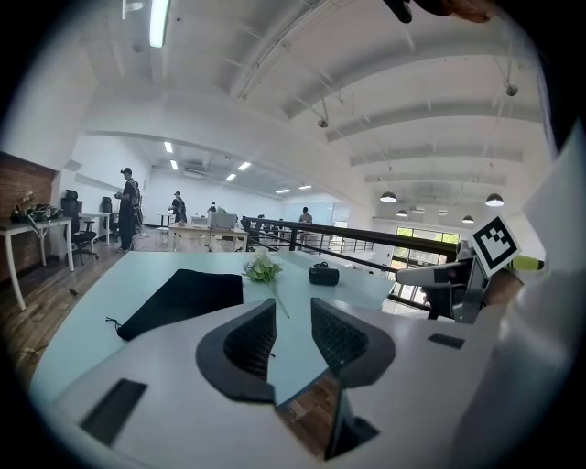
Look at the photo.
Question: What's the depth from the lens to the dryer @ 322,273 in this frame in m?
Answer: The dryer @ 322,273 has a depth from the camera of 0.54 metres.

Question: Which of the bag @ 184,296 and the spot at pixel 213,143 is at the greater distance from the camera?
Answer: Between the bag @ 184,296 and the spot at pixel 213,143, the object deeper in the scene is the spot at pixel 213,143.

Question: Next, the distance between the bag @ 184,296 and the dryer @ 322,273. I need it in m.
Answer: From the bag @ 184,296 to the dryer @ 322,273 it is 0.47 metres.

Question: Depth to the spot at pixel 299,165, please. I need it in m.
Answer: Along the camera's viewing axis, the spot at pixel 299,165 is 3.25 metres out.

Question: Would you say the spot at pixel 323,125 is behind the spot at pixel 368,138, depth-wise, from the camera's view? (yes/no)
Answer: No

